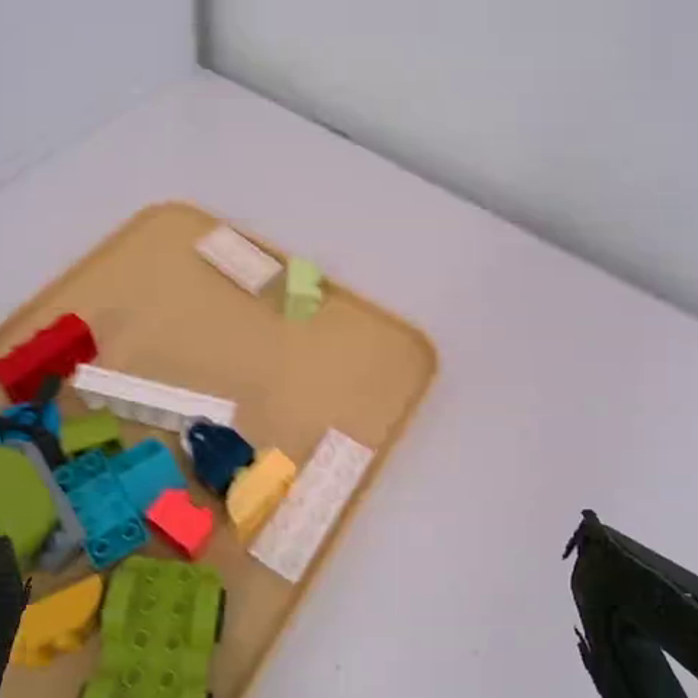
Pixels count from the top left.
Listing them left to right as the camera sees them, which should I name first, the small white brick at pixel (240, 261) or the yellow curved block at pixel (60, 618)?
The yellow curved block

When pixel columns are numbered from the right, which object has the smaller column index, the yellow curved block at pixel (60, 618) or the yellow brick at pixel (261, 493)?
The yellow brick

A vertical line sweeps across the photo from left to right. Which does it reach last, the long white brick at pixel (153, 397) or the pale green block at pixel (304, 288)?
The pale green block

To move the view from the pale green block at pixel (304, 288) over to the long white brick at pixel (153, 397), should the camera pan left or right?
Left

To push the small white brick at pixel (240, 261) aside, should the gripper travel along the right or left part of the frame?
Left

